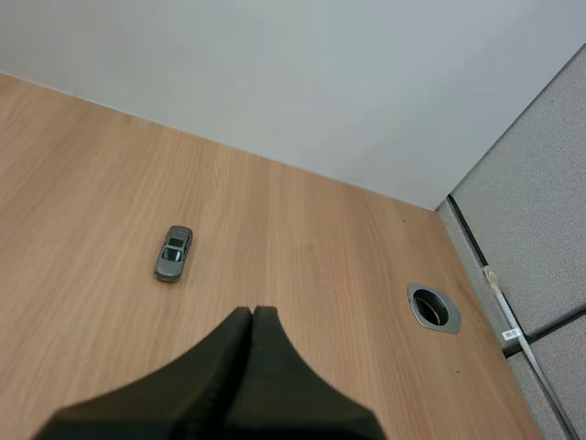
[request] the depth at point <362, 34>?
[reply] 444 millimetres.
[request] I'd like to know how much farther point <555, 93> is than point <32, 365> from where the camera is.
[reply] 228 millimetres.
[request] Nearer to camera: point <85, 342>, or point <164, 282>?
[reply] Point <85, 342>.
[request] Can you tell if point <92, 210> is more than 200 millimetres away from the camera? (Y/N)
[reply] Y.
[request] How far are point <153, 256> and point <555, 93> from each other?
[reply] 569 millimetres.
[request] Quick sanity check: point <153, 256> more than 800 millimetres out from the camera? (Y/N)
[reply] N.
